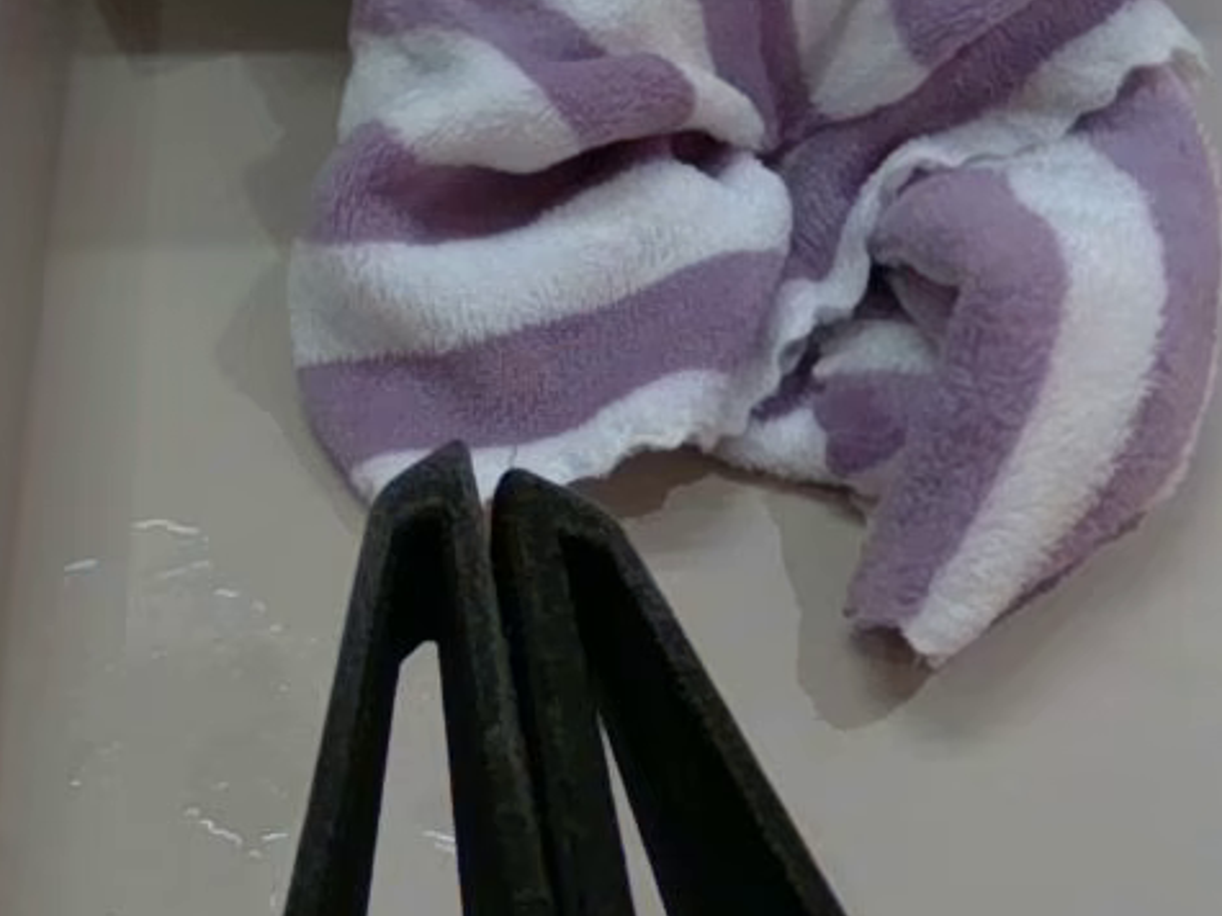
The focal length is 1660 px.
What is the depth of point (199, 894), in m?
0.271
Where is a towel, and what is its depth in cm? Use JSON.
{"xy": [767, 194], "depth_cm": 31.3}
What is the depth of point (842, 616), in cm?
29.3
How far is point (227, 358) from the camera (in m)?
0.341
